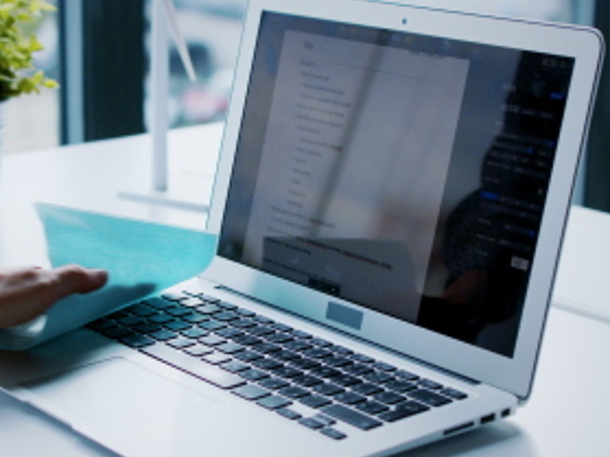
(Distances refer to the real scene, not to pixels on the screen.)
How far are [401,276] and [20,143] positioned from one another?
1.42 metres

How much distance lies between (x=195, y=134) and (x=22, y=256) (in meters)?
0.59

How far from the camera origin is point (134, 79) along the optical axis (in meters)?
2.13

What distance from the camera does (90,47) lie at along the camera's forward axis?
2.07 m

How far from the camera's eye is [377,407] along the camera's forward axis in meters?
0.90

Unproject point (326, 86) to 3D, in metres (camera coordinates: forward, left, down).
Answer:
(1.11, -0.02, -0.12)

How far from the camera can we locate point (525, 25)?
0.97 m

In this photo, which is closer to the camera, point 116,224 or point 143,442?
point 143,442

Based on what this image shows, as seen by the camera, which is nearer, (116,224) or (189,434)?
(189,434)

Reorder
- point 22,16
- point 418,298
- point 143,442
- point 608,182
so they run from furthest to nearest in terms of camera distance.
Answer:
point 608,182 → point 22,16 → point 418,298 → point 143,442

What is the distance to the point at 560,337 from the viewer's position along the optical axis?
1.12 metres

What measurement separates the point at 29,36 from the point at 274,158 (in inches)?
17.1

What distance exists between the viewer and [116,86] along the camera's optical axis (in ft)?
6.94

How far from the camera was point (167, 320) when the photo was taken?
1.07m

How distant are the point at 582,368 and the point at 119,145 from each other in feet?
2.93

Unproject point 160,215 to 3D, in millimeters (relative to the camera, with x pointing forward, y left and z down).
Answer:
(1437, 158, -14)

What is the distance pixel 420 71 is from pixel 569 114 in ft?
0.47

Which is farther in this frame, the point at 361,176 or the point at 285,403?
the point at 361,176

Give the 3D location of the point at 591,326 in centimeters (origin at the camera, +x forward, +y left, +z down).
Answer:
(115, -24, 8)

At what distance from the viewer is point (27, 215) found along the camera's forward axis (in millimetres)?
1425

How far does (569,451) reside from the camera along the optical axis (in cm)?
89

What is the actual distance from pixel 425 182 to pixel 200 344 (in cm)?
21

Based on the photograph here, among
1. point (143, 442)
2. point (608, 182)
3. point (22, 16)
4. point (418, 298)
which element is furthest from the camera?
point (608, 182)
